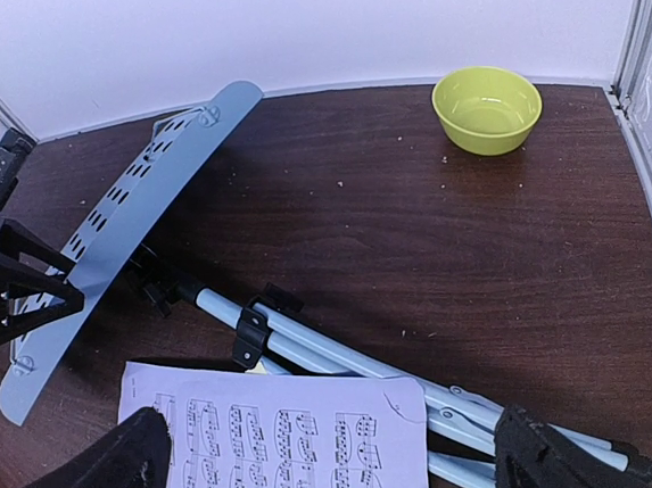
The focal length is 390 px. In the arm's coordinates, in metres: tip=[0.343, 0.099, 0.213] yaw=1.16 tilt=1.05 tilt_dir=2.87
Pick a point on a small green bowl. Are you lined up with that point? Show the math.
Small green bowl: pixel (486, 105)
Going straight down, the gripper lands at: (393, 451)
Offset right in the image ≈ 0.141 m
Offset up in the image ≈ 0.325 m
Image right, in the arm's axes = (cos(yaw), sin(yaw)) = (cos(1.16), sin(1.16)) = (0.399, 0.917)
Image up, in the arm's axes = (-sin(yaw), cos(yaw)) = (-0.917, 0.399)
Move = offset right · image right + offset up · image up = 0.141 · (0.399, 0.917) + 0.325 · (-0.917, 0.399) = (-0.242, 0.259) m
Goal = tip + move = (0.343, 0.099) + (-0.242, 0.259) = (0.101, 0.358) m
Distance to move = √((-0.242)² + 0.259²) = 0.354 m
Lined up (within 0.02 m)? 0.354 ≥ 0.02, so no
